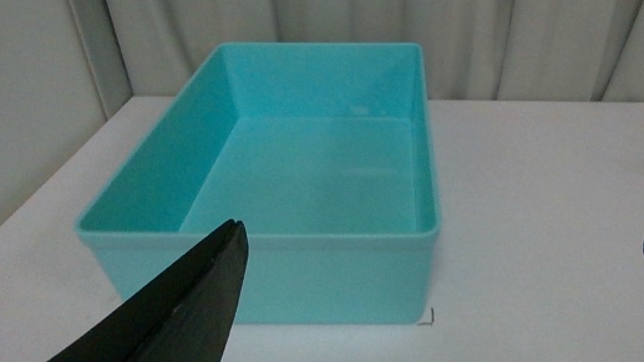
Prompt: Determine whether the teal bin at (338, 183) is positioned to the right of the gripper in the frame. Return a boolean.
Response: false

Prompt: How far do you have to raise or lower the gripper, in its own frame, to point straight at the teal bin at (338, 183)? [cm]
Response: down 25.2 cm

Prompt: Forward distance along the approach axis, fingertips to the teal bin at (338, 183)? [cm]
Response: 34.4 cm

